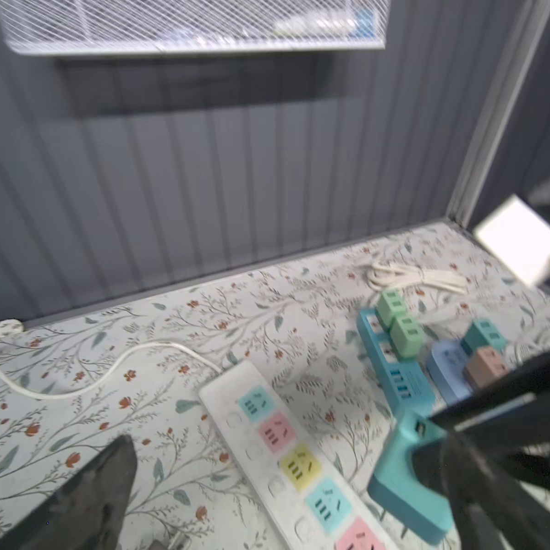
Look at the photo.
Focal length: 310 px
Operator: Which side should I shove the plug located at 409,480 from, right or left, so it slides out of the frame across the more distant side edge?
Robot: right
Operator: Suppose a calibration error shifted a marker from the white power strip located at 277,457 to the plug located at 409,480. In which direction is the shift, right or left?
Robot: right
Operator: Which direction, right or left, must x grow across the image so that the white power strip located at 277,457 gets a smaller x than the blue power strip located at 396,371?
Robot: right
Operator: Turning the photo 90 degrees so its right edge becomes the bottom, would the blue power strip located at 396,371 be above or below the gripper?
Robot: below
